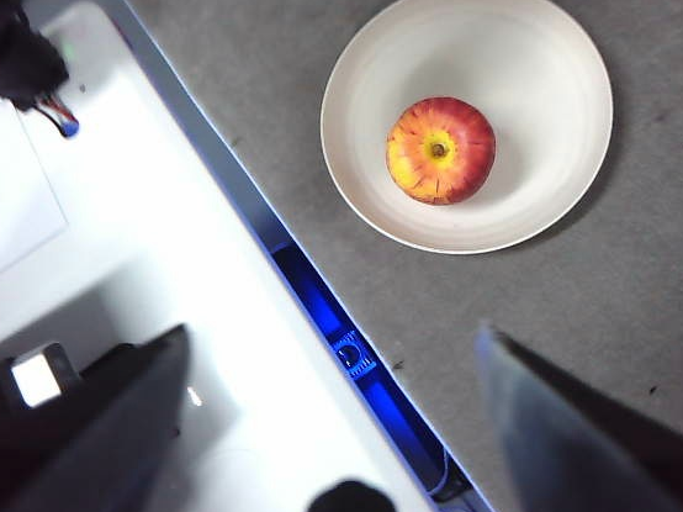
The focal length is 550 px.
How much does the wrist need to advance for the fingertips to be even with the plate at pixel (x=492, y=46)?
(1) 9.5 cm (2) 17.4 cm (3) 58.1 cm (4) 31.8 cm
4
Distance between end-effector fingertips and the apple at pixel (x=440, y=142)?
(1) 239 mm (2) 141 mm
1
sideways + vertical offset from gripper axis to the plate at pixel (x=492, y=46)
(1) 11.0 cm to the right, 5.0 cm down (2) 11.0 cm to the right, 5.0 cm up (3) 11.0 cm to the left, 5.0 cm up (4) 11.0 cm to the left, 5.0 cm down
2
